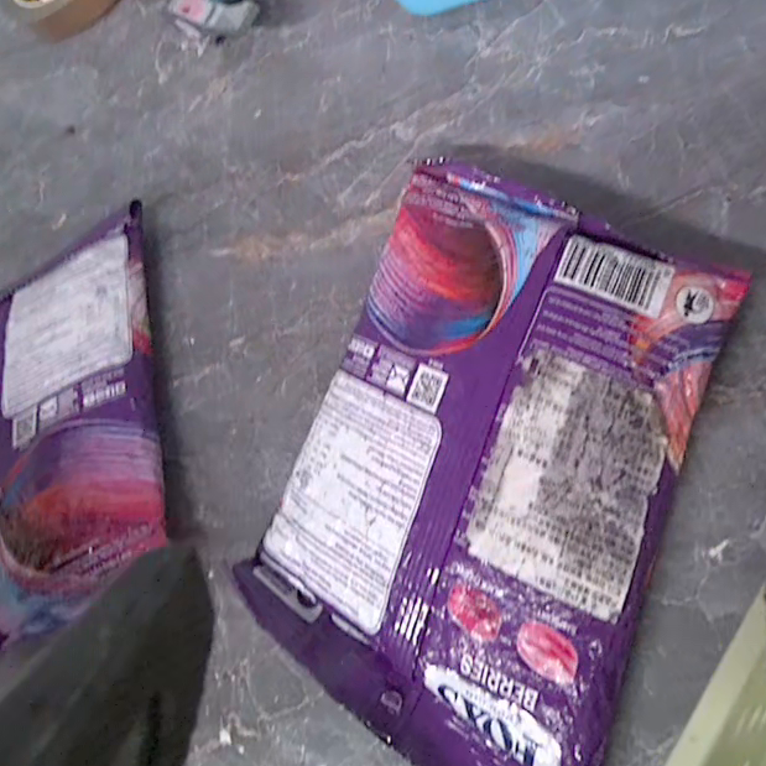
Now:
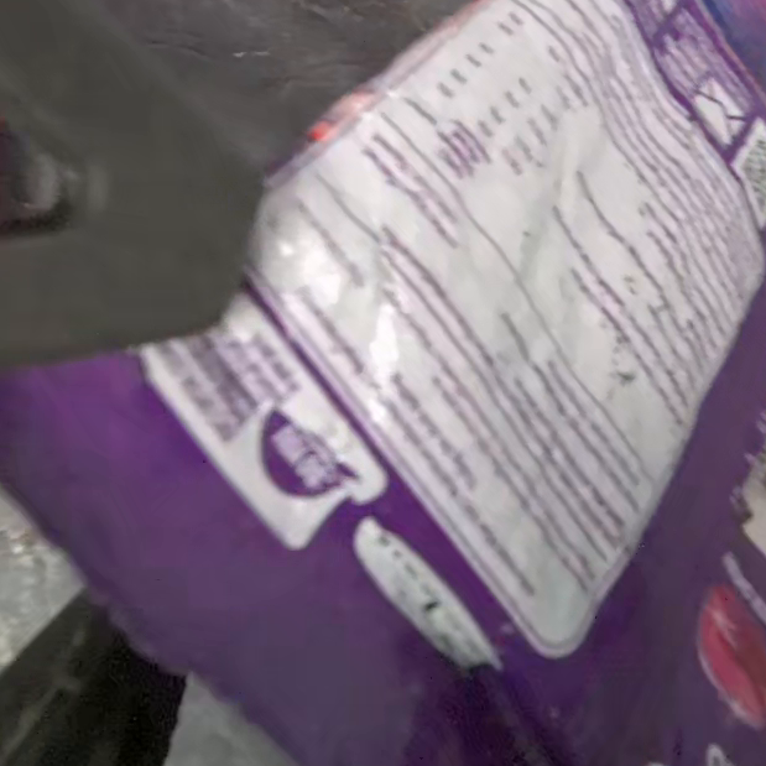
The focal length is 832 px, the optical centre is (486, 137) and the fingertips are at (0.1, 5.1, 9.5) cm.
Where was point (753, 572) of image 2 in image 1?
[477, 570]
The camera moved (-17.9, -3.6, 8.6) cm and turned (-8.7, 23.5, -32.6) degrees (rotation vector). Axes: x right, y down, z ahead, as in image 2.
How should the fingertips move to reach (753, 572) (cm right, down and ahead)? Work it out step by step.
Match in image 1: (477, 570)
Lens distortion: small
Without the rotation = (477, 570) rotated by (8.7, -23.5, 32.6) degrees = (-85, 298)
Disparity in x = -85 - 753 = -838 px
Pixels from centre = -85 - 486 = -571 px
Depth = (focal length · move right - pixels from centre · move ahead) / disparity = (832 · (-17.9) - (-571) · 8.6) / (-838) = (-14892.8 - (-4910.6)) / (-838) = -9982.2 / (-838) = 11.9 cm
Right of the camera ≈ 3.8 cm
Down from the camera ≈ 5.8 cm
From the fingertips = (right, down, depth) - fingertips = (3.8, 5.8, 11.9) - (0.1, 5.1, 9.5) = (3.7, 0.7, 2.4) cm
Between the fingers? no
